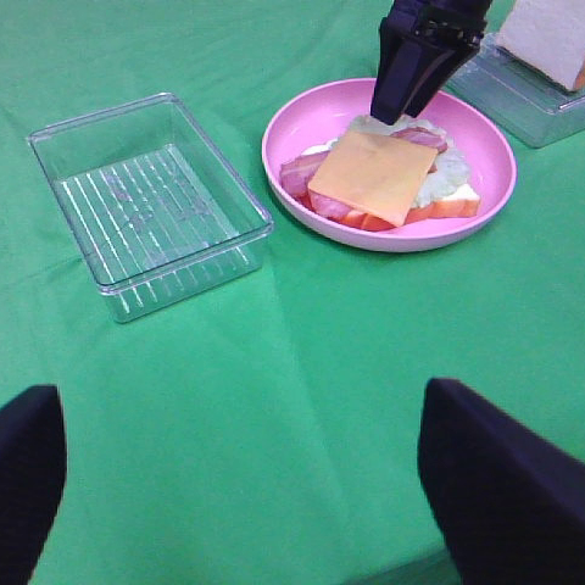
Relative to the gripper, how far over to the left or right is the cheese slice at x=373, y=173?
4.5 inches right.

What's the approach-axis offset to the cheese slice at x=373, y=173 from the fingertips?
15.1 inches.

